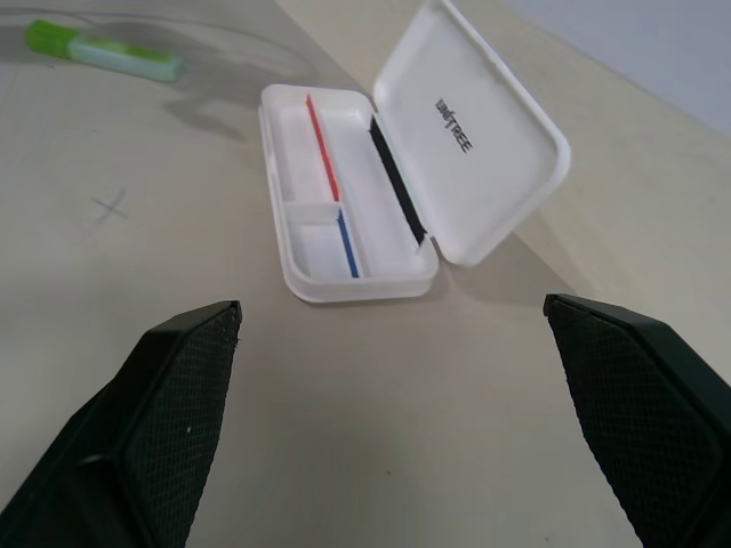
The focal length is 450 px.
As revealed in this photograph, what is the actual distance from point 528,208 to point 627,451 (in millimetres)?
173

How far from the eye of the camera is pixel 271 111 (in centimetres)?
35.4

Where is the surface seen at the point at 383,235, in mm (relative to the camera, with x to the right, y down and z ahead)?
(15, -25, 289)

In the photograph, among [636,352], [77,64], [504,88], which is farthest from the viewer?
[77,64]

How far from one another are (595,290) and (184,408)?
0.985 feet

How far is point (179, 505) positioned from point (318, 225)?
22.3 cm

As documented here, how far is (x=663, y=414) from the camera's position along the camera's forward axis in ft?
0.21

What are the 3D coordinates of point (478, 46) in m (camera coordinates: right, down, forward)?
(0.071, -0.137, 0.268)

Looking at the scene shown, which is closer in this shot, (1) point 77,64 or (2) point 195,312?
(2) point 195,312

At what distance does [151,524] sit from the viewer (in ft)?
0.20

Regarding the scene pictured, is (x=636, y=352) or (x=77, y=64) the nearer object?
(x=636, y=352)

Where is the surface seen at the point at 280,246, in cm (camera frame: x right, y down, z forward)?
(-4.5, -1.6, 25.6)

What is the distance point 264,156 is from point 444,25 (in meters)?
0.15

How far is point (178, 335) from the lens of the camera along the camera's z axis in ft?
0.24

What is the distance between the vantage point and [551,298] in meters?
0.10

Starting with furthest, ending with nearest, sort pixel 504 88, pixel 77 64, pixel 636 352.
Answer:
1. pixel 77 64
2. pixel 504 88
3. pixel 636 352

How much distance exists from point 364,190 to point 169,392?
0.866 ft

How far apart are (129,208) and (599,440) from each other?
0.27 metres

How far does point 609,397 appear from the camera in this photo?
0.253 ft

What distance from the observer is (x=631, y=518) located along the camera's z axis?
7.0cm

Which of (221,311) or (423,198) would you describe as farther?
(423,198)

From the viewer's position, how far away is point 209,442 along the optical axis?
81 millimetres

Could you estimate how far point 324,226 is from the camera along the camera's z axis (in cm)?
28.2
